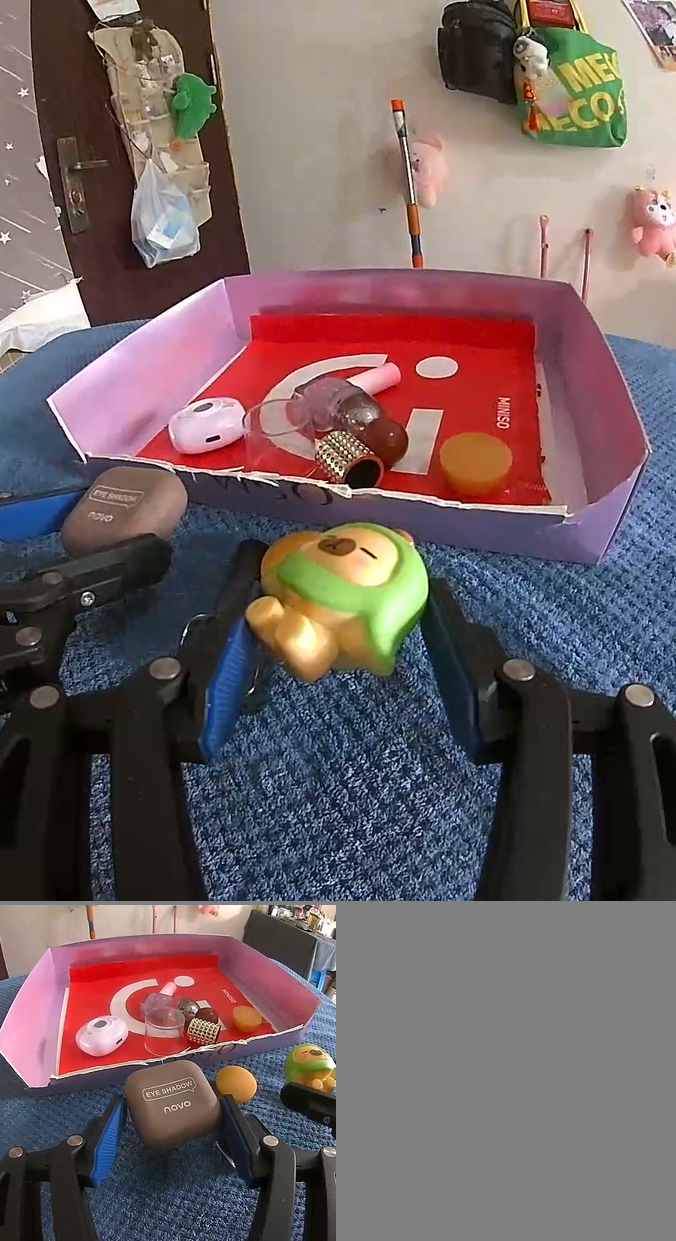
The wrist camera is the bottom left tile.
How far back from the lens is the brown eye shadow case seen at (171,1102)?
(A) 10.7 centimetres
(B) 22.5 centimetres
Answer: A
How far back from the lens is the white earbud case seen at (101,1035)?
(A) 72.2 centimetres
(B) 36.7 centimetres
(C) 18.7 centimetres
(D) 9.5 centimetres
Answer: C
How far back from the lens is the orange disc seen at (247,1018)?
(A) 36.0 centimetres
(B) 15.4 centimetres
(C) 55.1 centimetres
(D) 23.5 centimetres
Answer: D
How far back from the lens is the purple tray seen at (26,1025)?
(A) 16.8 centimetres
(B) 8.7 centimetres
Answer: A
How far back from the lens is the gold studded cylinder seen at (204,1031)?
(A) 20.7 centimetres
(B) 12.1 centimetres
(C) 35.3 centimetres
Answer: A
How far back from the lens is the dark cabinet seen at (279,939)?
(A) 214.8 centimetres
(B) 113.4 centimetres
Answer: B
